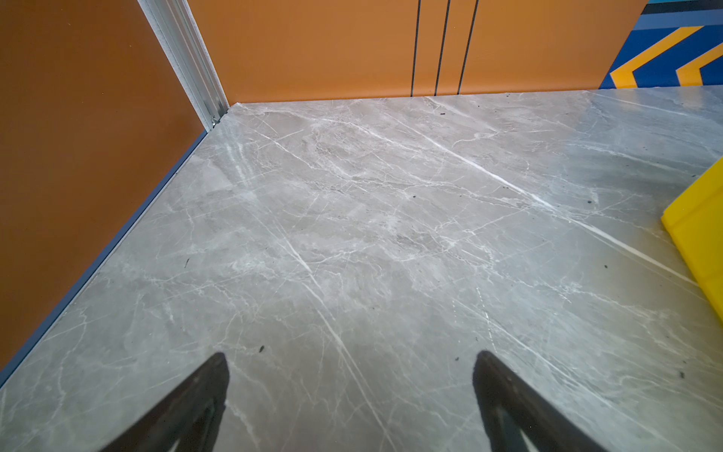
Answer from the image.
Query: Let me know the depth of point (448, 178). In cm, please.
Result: Approx. 25.9 cm
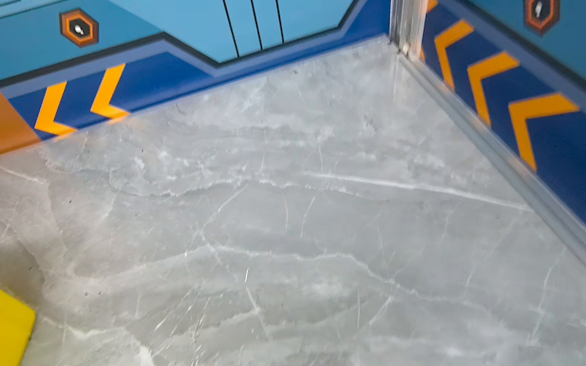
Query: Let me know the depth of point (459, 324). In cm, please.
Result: Approx. 27.5 cm
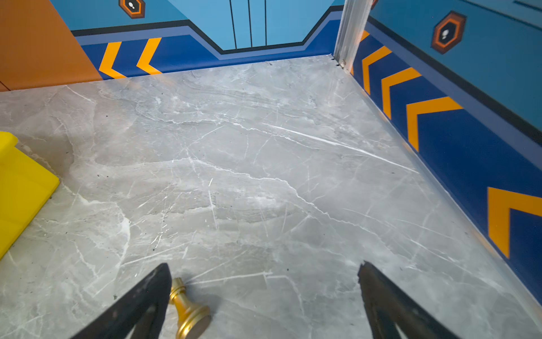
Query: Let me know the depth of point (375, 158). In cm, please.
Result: Approx. 26.9 cm
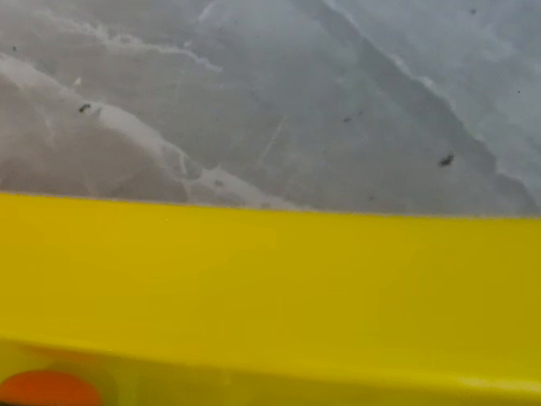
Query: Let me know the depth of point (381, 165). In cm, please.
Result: Approx. 14.6 cm
